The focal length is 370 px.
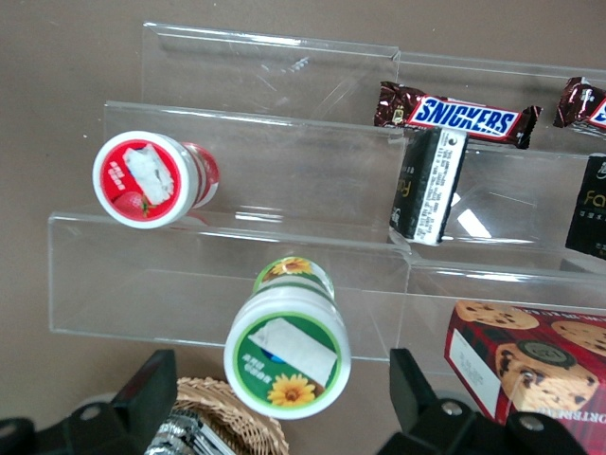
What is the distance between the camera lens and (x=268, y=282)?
202 mm

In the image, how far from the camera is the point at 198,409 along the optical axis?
0.397 meters

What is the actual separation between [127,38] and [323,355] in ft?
1.173

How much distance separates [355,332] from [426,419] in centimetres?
15.6

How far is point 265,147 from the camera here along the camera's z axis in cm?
36.4

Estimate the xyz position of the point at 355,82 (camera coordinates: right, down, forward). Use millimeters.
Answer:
(47, -143, 358)

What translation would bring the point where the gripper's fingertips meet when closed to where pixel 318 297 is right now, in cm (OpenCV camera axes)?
(1.5, -2.2, 1.2)

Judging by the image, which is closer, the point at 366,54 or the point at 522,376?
the point at 522,376

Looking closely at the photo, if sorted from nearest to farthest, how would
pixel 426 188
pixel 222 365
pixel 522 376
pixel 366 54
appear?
1. pixel 522 376
2. pixel 426 188
3. pixel 366 54
4. pixel 222 365

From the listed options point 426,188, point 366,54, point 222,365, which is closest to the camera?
point 426,188

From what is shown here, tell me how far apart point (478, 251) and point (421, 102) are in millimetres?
152

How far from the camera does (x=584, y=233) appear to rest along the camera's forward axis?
273mm

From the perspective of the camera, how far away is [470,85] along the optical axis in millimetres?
359

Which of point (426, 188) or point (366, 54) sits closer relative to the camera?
point (426, 188)

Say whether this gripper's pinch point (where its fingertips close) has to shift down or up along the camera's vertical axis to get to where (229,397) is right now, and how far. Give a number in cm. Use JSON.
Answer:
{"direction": "down", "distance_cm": 11.4}

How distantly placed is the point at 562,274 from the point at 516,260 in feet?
0.325

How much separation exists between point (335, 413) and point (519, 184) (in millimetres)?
317

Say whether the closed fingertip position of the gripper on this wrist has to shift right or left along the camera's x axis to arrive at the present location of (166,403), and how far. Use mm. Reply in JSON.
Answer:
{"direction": "left", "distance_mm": 41}

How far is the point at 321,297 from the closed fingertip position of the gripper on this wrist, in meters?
0.030

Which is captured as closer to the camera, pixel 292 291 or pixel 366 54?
pixel 292 291

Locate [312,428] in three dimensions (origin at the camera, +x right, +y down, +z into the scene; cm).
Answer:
(0.6, 23.1, 41.6)

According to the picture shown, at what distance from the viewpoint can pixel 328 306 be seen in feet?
0.540

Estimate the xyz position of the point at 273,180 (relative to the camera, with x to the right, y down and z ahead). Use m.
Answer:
(-0.034, -0.048, 0.368)

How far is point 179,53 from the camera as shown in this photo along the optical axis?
1.156ft

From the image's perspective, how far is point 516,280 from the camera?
23.8cm

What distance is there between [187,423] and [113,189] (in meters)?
0.243

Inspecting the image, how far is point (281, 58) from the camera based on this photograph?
13.91 inches
